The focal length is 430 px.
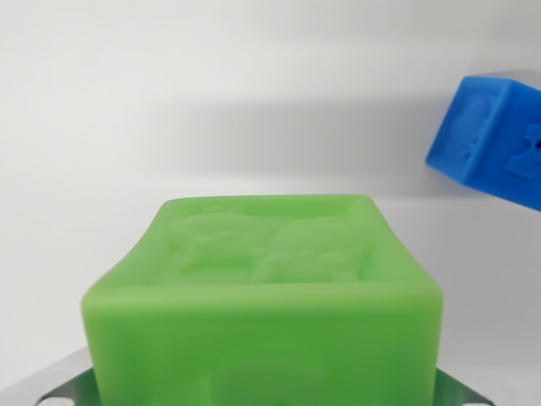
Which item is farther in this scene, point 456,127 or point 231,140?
point 231,140

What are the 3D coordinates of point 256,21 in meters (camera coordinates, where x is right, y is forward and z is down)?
(-0.012, 0.241, -0.103)

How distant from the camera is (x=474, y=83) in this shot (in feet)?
0.772

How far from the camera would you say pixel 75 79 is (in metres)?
0.250

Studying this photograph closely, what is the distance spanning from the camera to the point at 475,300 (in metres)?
0.291

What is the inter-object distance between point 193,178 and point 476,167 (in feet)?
0.524

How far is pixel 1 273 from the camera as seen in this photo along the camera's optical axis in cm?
28.6

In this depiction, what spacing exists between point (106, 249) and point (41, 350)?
9.4 centimetres

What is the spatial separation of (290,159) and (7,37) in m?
0.176

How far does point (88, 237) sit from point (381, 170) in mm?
192

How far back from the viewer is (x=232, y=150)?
0.262 metres

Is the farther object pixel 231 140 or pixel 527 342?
pixel 527 342

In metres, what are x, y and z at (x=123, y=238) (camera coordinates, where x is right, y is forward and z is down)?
(-0.099, 0.278, 0.022)

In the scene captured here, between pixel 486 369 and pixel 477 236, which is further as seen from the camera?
pixel 486 369

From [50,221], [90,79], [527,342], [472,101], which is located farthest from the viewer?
[527,342]

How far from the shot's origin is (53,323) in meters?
0.297

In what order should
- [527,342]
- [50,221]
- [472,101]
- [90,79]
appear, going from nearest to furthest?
[472,101], [90,79], [50,221], [527,342]

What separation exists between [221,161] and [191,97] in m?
0.042

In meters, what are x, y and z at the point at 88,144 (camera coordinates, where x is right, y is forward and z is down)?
(-0.115, 0.261, -0.036)

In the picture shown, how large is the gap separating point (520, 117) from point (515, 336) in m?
0.168

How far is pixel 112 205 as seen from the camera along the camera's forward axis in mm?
272

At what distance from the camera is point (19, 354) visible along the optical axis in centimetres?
30.4

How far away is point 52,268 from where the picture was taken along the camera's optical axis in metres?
0.285
